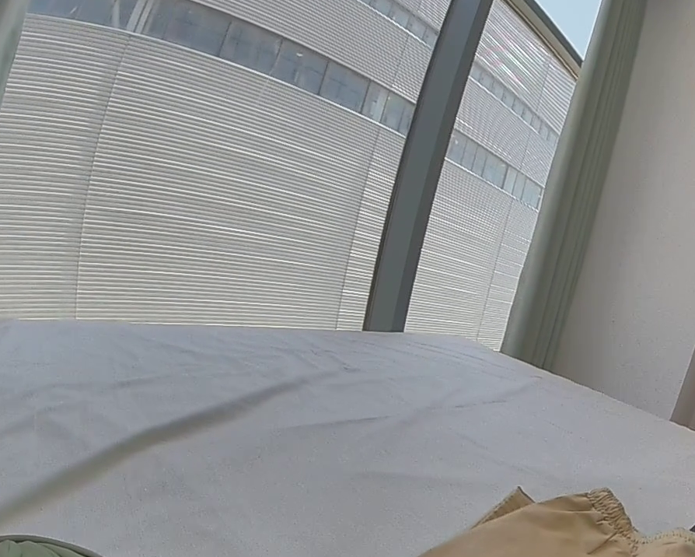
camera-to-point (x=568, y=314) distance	6.7 ft.
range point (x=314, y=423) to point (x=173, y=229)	2.9 ft.
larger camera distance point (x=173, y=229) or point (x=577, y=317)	Point (x=577, y=317).
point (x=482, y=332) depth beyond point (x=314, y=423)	4.4 ft.
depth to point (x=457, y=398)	2.7 ft.
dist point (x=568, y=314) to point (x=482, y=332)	1.9 ft.
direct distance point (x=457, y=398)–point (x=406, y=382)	0.4 ft.
